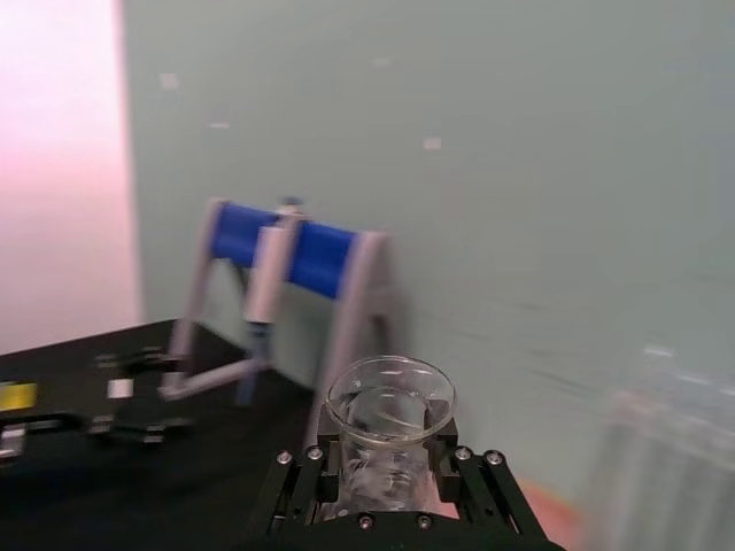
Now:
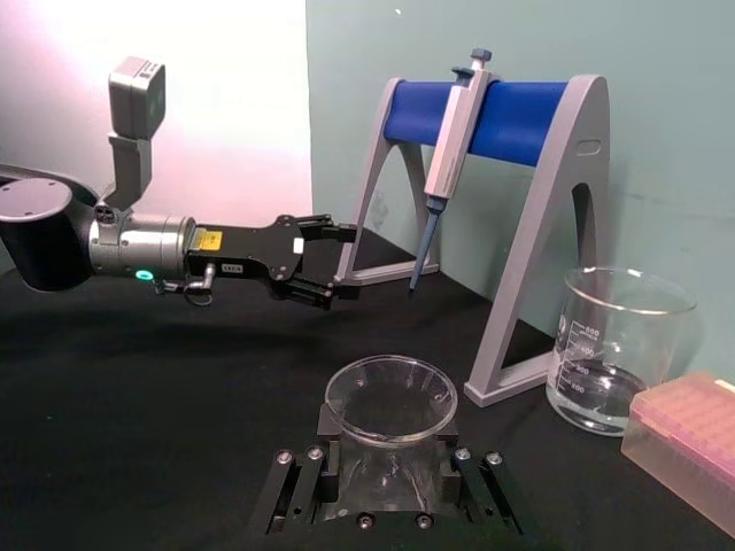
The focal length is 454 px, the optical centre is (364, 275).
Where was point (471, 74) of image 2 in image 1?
[285, 218]
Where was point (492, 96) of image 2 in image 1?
[307, 234]
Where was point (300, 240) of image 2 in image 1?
[120, 381]
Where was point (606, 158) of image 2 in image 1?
[397, 293]
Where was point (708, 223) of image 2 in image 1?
[471, 339]
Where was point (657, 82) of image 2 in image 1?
[429, 230]
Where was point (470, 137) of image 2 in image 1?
[289, 268]
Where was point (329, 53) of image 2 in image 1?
[153, 148]
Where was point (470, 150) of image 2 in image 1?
[289, 279]
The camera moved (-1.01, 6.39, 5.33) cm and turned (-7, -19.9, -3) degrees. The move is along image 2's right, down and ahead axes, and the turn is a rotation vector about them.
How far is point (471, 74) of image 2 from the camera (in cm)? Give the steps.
Match in image 1: (285, 218)
Lens distortion: small
Without the rotation = (285, 218) rotated by (7, 19.9, 3) degrees = (449, 160)
Parallax in y = 160 - 74 = 86 px
Pixels from centre = 160 - 275 = -115 px
Depth = (focal length * move down - pixels from centre * move ahead) / parallax = (454 * 6.39 - (-115) * 5.33) / 86 = (2901.06 - (-612.95)) / 86 = 3514.01 / 86 = 40.9 cm
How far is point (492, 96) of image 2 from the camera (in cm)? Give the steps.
Match in image 1: (307, 234)
Lens distortion: small
Without the rotation = (307, 234) rotated by (7, 19.9, 3) degrees = (471, 177)
Parallax in y = 177 - 96 = 81 px
Pixels from centre = 177 - 275 = -98 px
Depth = (focal length * move down - pixels from centre * move ahead) / parallax = (454 * 6.39 - (-98) * 5.33) / 81 = (2901.06 - (-522.34)) / 81 = 3423.4 / 81 = 42.3 cm
